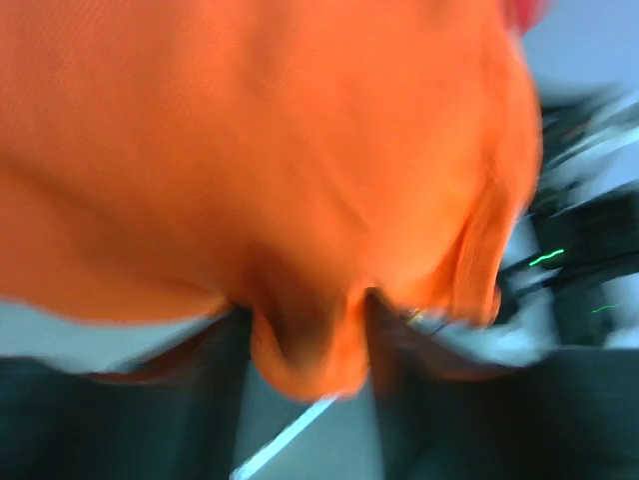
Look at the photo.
Out of point [143, 351] and point [547, 214], which is closer in? -> Out of point [143, 351] and point [547, 214], closest to the camera is point [143, 351].
Can you tell me which is farther away, point [230, 296] or point [582, 19]? -> Seen from the camera, of point [230, 296] and point [582, 19] the further one is point [582, 19].
I'd like the distance from the camera to point [602, 41]. -> Point [602, 41] appears at a camera distance of 541 mm.
Tell me the distance from the viewpoint to point [600, 118]. -> As far as I can tell, point [600, 118] is 383 mm from the camera.
What distance separates point [584, 116] from the camera? -> The distance between the lens and point [584, 116] is 364 mm.
